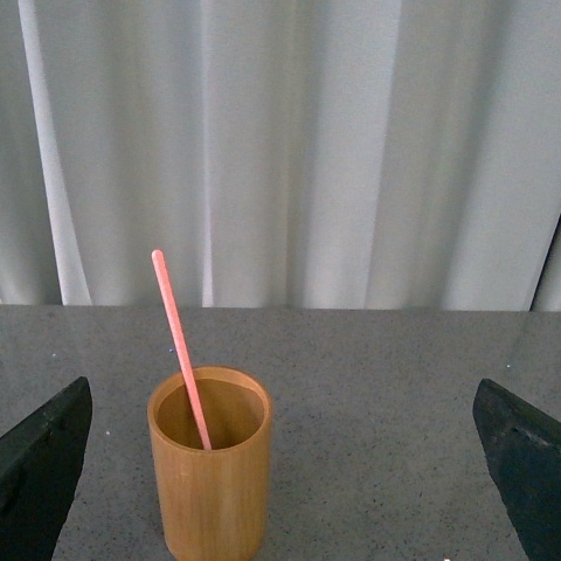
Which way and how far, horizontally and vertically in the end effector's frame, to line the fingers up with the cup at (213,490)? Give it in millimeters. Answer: Left by 22 millimeters and down by 186 millimeters.
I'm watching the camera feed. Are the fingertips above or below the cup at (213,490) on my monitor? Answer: Above.
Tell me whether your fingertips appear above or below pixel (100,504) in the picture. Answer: Above.
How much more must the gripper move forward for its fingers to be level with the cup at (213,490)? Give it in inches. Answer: 4.4 inches.
